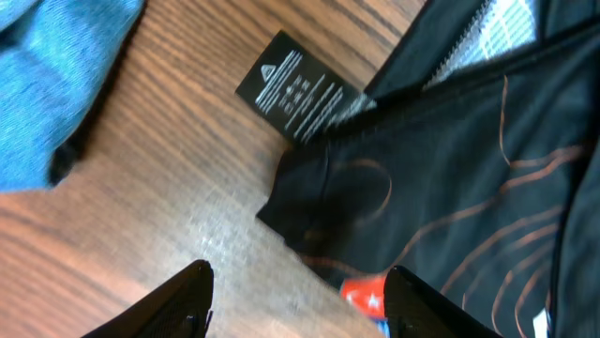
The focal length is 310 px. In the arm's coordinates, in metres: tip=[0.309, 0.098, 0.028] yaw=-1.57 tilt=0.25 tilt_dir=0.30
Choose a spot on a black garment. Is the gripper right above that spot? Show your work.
Black garment: pixel (446, 189)
Going straight down, the gripper lands at: (305, 230)
Gap right in the picture: about 0.057 m
Gap up in the picture: about 0.021 m
Picture right, in the arm's axes = (cos(yaw), sin(yaw)) = (cos(-1.57), sin(-1.57)) = (0.001, -1.000)
Picture up, in the arm's axes = (-sin(yaw), cos(yaw)) = (1.000, 0.001)
Move = gap right * picture right + gap up * picture up = 0.057 * (0.001, -1.000) + 0.021 * (1.000, 0.001) = (0.021, -0.057) m
Target = tip + move = (0.309, 0.098) + (0.021, -0.057) = (0.330, 0.041) m
Length of the move = sqrt(0.021^2 + (-0.057)^2) = 0.061 m
Lined up (within 0.02 m)? 0.061 >= 0.02, so no
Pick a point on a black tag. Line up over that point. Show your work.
Black tag: pixel (294, 92)
Going straight down, the gripper lands at: (305, 230)
Gap right in the picture: about -0.005 m
Gap up in the picture: about 0.057 m
Picture right, in the arm's axes = (cos(yaw), sin(yaw)) = (cos(-1.57), sin(-1.57)) = (0.001, -1.000)
Picture up, in the arm's axes = (-sin(yaw), cos(yaw)) = (1.000, 0.001)
Move = gap right * picture right + gap up * picture up = -0.005 * (0.001, -1.000) + 0.057 * (1.000, 0.001) = (0.057, 0.005) m
Target = tip + move = (0.309, 0.098) + (0.057, 0.005) = (0.366, 0.103) m
Length of the move = sqrt(0.057^2 + 0.005^2) = 0.057 m
Lined up before the move (within 0.02 m)? 0.057 >= 0.02, so no
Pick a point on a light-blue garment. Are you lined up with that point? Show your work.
Light-blue garment: pixel (63, 36)
Going straight down, the gripper lands at: (305, 230)
Gap right in the picture: about -0.082 m
Gap up in the picture: about 0.075 m
Picture right, in the arm's axes = (cos(yaw), sin(yaw)) = (cos(-1.57), sin(-1.57)) = (0.001, -1.000)
Picture up, in the arm's axes = (-sin(yaw), cos(yaw)) = (1.000, 0.001)
Move = gap right * picture right + gap up * picture up = -0.082 * (0.001, -1.000) + 0.075 * (1.000, 0.001) = (0.075, 0.082) m
Target = tip + move = (0.309, 0.098) + (0.075, 0.082) = (0.384, 0.180) m
Length of the move = sqrt(0.075^2 + 0.082^2) = 0.111 m
Lined up (within 0.02 m)? 0.111 >= 0.02, so no
